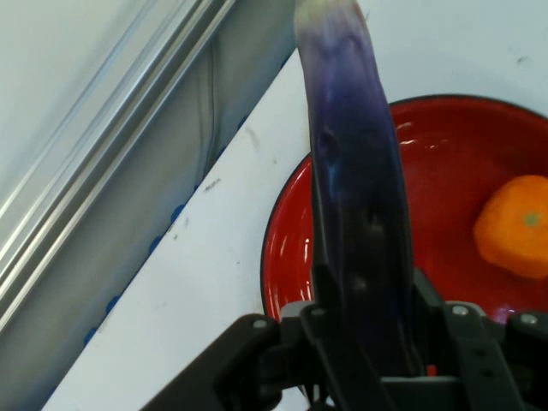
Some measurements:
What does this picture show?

A black robotic gripper holds a dark purple eggplant above a red dish with an orange fruit in it.

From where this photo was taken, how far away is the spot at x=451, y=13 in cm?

The depth is 41.6 cm.

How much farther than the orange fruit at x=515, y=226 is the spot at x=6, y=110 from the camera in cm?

The gap is 20.2 cm.

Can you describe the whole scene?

A black gripper at the bottom of the view is holding a long, dark purple eggplant. Behind it, a red dish with a dark rim sits on a white surface and holds an orange fruit. Grey and silvery metal-looking rails run diagonally across the upper left, beyond the edge of the white surface.

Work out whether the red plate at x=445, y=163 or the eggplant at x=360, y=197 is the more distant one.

That's the red plate.

